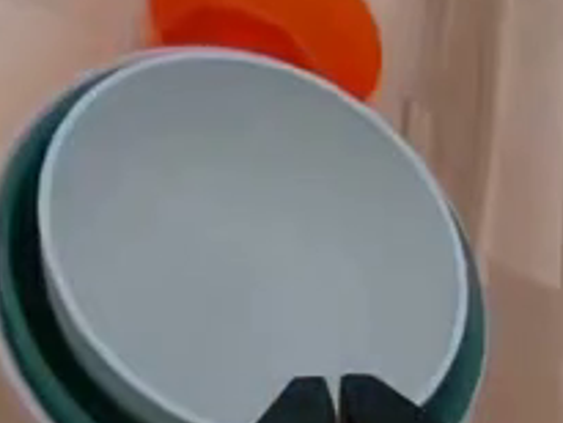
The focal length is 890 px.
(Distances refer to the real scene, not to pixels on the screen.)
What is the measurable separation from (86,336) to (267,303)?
0.068 m

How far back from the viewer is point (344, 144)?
0.336m

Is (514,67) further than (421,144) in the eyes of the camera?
Yes

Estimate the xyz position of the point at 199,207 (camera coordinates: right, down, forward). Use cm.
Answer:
(-2.8, -0.1, 30.5)

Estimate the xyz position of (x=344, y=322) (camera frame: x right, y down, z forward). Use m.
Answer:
(0.021, 0.038, 0.298)

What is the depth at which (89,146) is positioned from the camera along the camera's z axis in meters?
0.291

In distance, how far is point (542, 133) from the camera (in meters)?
0.529

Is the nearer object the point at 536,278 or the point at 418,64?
the point at 536,278

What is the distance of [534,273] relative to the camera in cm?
47.5

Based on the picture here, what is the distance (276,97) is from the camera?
33.5cm

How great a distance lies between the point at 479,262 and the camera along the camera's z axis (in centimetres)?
46.5

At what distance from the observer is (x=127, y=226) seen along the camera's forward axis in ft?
0.934

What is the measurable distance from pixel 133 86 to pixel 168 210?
0.046 meters

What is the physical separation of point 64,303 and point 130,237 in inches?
1.53

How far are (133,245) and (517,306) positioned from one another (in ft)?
0.816

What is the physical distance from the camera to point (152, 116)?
0.313 m

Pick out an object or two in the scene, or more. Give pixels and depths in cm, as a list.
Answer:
- smaller white bowl [248, 270]: 30.0 cm

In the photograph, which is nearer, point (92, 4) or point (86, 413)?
point (86, 413)
